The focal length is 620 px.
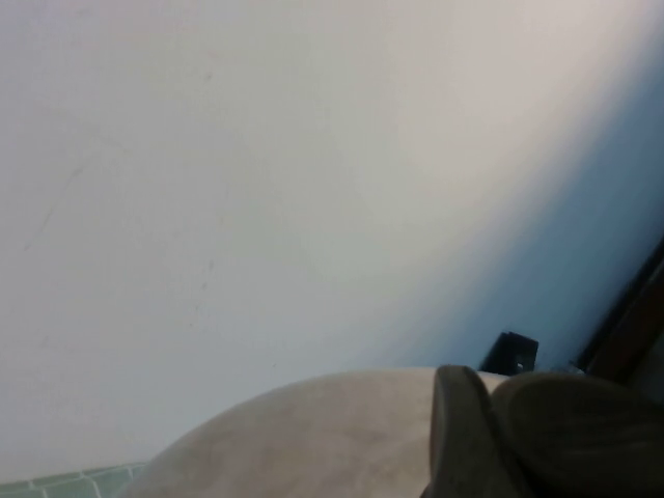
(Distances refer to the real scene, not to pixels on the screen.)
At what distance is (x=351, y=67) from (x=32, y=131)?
21.6 cm

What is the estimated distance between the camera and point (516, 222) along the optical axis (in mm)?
813

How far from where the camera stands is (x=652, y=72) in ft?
2.66

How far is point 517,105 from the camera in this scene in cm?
63.1

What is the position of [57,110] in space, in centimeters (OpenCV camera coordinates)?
(-14.0, -7.6, 32.6)

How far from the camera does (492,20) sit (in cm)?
52.2

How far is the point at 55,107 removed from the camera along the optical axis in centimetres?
32.4

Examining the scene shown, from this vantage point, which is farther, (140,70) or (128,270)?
(128,270)

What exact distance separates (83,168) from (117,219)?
4.5 centimetres

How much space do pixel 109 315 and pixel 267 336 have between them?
0.576 ft

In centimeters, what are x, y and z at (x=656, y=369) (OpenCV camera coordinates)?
(86.0, 29.7, 166.0)

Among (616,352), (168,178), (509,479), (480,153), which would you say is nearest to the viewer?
(509,479)

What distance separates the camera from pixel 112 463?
0.53 meters

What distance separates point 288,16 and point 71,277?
21.0cm

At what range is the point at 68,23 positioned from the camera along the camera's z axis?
304 millimetres

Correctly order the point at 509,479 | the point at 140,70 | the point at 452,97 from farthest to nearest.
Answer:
the point at 452,97 → the point at 140,70 → the point at 509,479

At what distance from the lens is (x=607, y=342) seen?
173.4 cm

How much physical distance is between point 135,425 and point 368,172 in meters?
0.29

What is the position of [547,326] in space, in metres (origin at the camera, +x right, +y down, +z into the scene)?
(0.423, 0.134, 1.221)

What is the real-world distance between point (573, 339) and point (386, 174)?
105.2 cm

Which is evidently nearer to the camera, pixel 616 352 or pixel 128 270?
pixel 128 270

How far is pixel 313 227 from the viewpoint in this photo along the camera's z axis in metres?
0.53

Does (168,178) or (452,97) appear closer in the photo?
(168,178)
